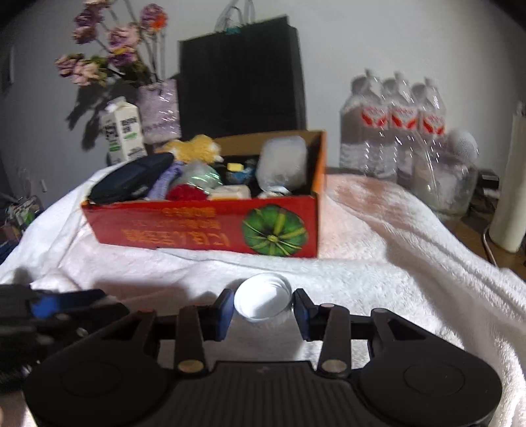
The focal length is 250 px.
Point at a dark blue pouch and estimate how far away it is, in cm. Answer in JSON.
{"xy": [131, 179], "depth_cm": 25.8}
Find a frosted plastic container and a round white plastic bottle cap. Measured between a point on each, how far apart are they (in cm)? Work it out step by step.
Frosted plastic container: pixel (282, 161), depth ≈ 31.1 cm
Round white plastic bottle cap: pixel (263, 299), depth ≈ 13.9 cm
Offset in the image plane ≈ 13.7 cm
Depth offset = 31.1 - 13.9 = 17.2 cm
Distance = √(offset in the image plane² + depth offset²) = √(13.7² + 17.2²) = 22.0 cm
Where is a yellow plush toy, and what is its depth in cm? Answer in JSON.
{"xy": [194, 147], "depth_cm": 35.8}
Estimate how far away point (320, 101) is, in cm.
45.3
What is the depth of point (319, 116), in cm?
47.4
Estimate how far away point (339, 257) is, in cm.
21.3
